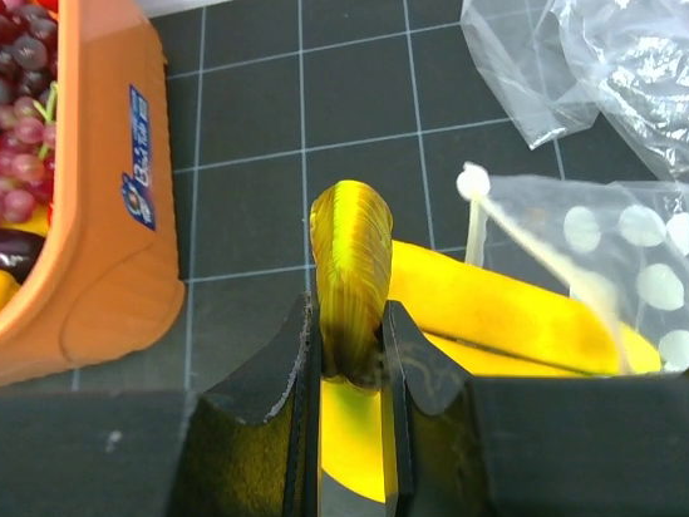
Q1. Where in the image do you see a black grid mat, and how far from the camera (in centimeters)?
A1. (x=251, y=101), 47 centimetres

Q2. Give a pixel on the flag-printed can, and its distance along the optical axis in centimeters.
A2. I can't answer that: there isn't a flag-printed can in the photo.

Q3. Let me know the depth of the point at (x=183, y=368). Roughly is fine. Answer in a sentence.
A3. Judging by eye, the point at (x=183, y=368) is 41 centimetres from the camera.

